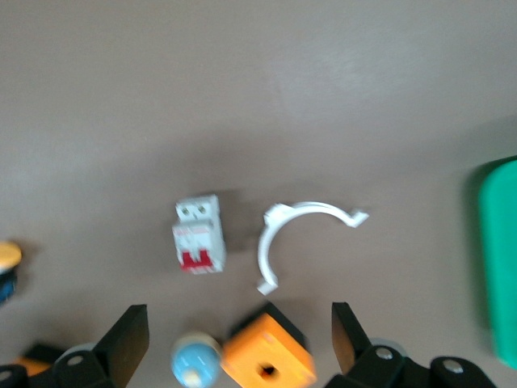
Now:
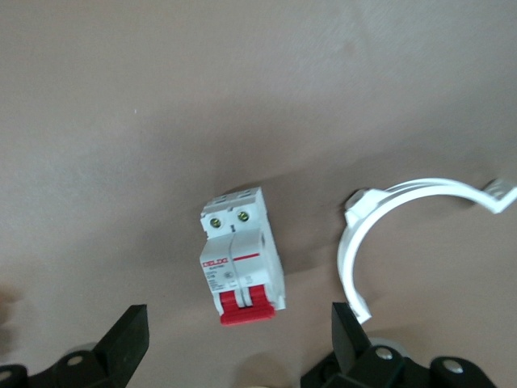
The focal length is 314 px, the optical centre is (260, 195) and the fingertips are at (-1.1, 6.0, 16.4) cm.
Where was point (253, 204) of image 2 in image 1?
[209, 204]
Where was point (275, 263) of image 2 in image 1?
[219, 241]
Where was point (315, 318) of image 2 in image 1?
[242, 285]
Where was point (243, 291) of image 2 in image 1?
[197, 253]
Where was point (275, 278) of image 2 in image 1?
[218, 250]
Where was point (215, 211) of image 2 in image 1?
[185, 204]
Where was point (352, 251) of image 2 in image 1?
[266, 241]
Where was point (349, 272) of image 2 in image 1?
[265, 256]
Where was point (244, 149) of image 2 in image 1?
[208, 169]
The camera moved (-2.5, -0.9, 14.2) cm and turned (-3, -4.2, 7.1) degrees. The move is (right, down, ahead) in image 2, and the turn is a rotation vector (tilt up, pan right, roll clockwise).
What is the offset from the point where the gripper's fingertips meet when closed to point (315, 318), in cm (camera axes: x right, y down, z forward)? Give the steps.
Same point in image 1: (242, 285)
Lens distortion: small
With the camera's turn undone = (242, 285) rotated by (3, 4.2, -7.1) degrees = (275, 268)
Disparity in y = 268 - 318 = -50 px
Pixels from centre = 268 - 195 = 73 px
Depth = (focal length × move down - pixels from centre × move ahead) / disparity = (314 × (-0.9) - 73 × 14.2) / (-50) = (-282.6 - 1036.6) / (-50) = -1319.2 / (-50) = 26.4 cm
Right of the camera ≈ 4.7 cm
Down from the camera ≈ 10.5 cm
From the fingertips = (right, down, depth) - fingertips = (4.7, 10.5, 26.4) - (-1.1, 6.0, 16.4) = (5.8, 4.5, 10.0) cm
If I closed now, would that point be between the fingertips? no
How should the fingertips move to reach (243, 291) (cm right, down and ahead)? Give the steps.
Same point in image 1: (197, 253)
Lens distortion: small
With the camera's turn undone = (197, 253) rotated by (3, 4.2, -7.1) degrees = (227, 241)
Disparity in y = 241 - 291 = -50 px
Pixels from centre = 241 - 195 = 46 px
Depth = (focal length × move down - pixels from centre × move ahead) / disparity = (314 × (-0.9) - 46 × 14.2) / (-50) = (-282.6 - 653.2) / (-50) = -935.8 / (-50) = 18.7 cm
Right of the camera = (x - centre x) × depth / focal length = (243 - 260) × 18.7 / 314 = -1.0 cm
Down from the camera = (y - centre y) × depth / focal length = (291 - 195) × 18.7 / 314 = 5.7 cm
From the fingertips = (right, down, depth) - fingertips = (-1.0, 5.7, 18.7) - (-1.1, 6.0, 16.4) = (0.1, -0.3, 2.3) cm
If I closed now, would that point be between the fingertips? no
